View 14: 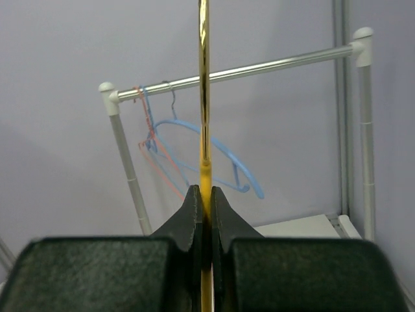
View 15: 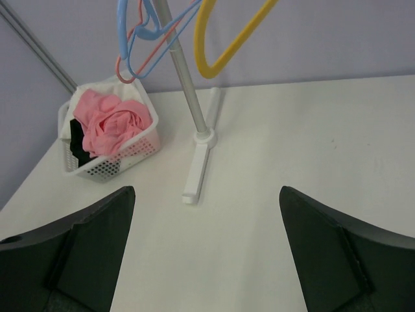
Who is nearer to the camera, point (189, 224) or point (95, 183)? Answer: point (189, 224)
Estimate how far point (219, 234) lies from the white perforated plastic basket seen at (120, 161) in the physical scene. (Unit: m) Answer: 0.313
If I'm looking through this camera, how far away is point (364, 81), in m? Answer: 0.611
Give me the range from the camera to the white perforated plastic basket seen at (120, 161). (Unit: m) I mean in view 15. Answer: 0.633
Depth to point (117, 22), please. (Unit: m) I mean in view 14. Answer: 0.620
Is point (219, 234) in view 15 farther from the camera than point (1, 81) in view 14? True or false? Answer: False.
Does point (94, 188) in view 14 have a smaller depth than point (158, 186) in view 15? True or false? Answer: False.
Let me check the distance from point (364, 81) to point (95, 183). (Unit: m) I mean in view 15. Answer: 0.735
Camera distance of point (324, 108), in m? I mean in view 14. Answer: 0.715
